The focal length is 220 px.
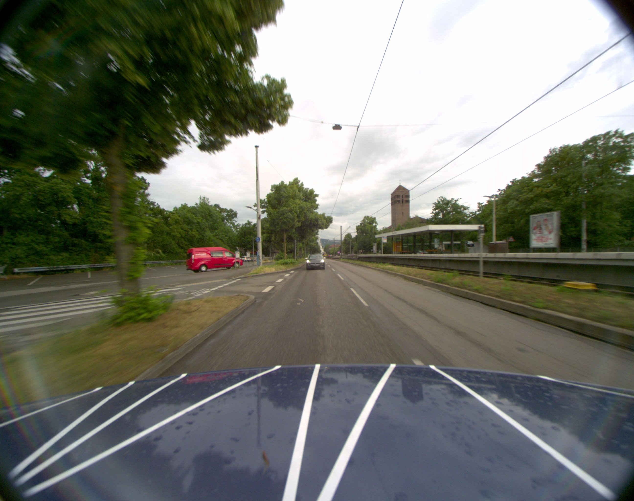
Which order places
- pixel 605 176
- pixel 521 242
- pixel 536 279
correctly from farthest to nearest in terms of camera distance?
pixel 521 242 > pixel 605 176 > pixel 536 279

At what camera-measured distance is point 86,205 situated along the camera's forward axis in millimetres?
20710

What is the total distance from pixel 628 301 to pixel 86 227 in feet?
123

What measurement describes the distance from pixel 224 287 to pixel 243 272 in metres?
6.49

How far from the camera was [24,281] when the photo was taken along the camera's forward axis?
597 inches

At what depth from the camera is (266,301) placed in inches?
297

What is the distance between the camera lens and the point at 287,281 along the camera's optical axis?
1271 cm

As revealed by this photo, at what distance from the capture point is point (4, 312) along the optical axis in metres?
8.08

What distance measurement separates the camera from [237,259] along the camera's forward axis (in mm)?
23126

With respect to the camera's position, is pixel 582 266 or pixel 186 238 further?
pixel 186 238

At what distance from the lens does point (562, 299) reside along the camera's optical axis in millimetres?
5351

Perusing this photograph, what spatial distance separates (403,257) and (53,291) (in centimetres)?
2663

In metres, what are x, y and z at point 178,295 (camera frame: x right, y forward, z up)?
(-6.11, 9.73, -1.87)

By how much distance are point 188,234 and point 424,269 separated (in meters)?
38.0

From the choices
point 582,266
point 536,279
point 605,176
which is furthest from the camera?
point 605,176

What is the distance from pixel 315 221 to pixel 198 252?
637 inches

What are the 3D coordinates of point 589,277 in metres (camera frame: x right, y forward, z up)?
(10.27, 8.43, -0.93)

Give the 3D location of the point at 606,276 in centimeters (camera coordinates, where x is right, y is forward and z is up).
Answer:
(1027, 794, -82)

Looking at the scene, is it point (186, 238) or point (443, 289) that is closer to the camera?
point (443, 289)

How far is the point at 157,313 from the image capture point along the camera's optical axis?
4.25 metres

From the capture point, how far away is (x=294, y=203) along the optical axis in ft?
78.1

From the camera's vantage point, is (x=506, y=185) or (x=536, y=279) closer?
(x=536, y=279)

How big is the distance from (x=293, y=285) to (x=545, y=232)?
45.7 ft
